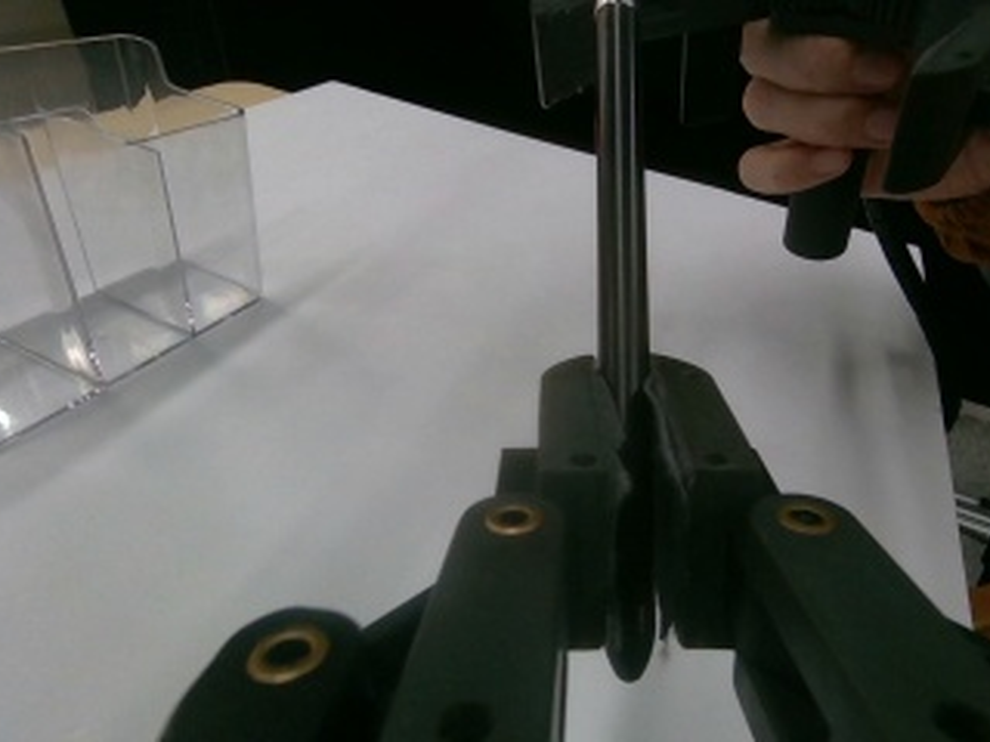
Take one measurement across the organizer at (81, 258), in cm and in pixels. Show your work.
True size: about 13.4 cm
Edge pixels: (80, 41), (80, 400)
Apparent size = 400 - 41 = 359 px
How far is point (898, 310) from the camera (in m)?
0.410
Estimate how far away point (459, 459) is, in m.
0.250
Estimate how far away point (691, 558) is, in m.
0.078
